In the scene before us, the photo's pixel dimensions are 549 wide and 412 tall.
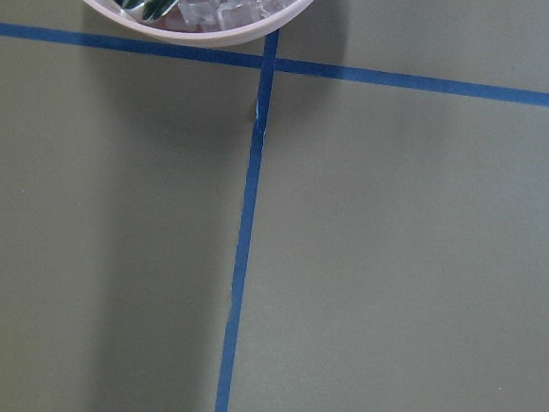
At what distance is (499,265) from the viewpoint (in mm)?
343

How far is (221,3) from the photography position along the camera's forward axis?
285 millimetres

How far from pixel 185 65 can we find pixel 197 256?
15.0cm

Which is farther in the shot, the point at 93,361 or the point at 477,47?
the point at 93,361

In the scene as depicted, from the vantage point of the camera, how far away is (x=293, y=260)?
0.348 metres

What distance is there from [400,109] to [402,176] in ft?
0.173

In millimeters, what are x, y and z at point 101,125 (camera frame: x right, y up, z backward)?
(-136, 64, -346)

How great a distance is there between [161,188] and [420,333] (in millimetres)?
236

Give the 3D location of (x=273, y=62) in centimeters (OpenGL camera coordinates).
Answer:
(-0.1, 11.3, -33.9)

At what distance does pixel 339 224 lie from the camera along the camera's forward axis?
0.345 meters

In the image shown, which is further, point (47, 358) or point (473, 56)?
point (47, 358)

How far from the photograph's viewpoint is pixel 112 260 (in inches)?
13.84

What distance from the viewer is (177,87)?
0.342 m

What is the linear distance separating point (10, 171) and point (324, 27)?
27.2 centimetres

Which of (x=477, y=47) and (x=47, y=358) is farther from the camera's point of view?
(x=47, y=358)

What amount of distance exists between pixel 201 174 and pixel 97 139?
0.282 feet

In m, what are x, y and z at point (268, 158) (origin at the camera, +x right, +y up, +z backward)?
(-0.005, 0.037, -0.344)

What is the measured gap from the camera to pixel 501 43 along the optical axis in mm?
334

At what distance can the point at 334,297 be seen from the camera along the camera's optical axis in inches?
13.72

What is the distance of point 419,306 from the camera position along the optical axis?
13.66 inches

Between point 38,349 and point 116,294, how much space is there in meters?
0.079
